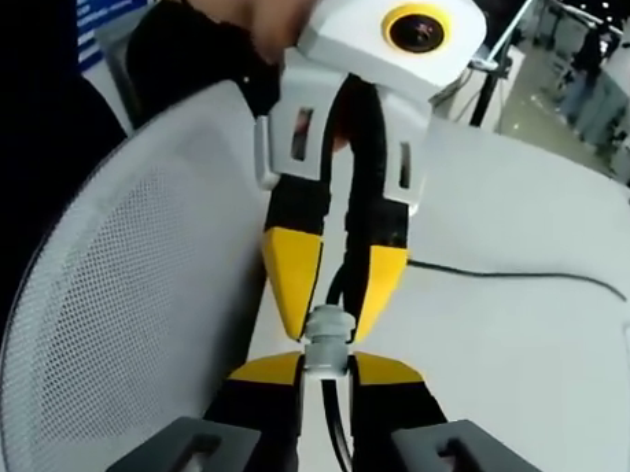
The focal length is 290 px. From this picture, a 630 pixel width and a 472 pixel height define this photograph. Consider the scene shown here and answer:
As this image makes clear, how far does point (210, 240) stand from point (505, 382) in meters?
0.350

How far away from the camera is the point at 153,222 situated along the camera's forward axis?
22.2 cm

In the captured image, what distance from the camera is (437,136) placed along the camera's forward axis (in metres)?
0.485

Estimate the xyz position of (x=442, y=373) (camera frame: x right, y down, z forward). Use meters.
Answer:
(0.127, 0.141, 0.249)

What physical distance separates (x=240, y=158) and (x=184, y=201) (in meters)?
0.086

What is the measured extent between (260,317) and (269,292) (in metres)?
0.029

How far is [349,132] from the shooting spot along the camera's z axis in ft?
0.529

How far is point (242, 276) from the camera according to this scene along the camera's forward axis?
30.6 cm

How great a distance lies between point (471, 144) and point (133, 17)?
95.1 centimetres

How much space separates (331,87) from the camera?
0.403ft

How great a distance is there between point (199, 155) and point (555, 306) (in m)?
0.476

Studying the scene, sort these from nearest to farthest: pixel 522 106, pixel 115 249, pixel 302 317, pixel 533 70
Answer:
pixel 302 317 < pixel 115 249 < pixel 522 106 < pixel 533 70

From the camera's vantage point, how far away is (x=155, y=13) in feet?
1.393

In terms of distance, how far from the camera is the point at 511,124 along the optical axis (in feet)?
6.790

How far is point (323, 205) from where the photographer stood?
0.390ft

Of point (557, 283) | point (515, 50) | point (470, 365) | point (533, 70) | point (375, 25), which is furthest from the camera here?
point (533, 70)

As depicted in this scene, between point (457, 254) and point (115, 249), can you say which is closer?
point (115, 249)

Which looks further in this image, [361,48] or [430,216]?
[430,216]

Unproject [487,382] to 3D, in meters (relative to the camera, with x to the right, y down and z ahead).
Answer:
(0.181, 0.159, 0.240)

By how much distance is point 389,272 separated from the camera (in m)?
0.129

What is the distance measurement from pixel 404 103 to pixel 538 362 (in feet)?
1.095

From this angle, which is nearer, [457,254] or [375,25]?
[375,25]

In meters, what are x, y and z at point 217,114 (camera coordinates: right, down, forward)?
(-0.100, -0.122, 0.266)
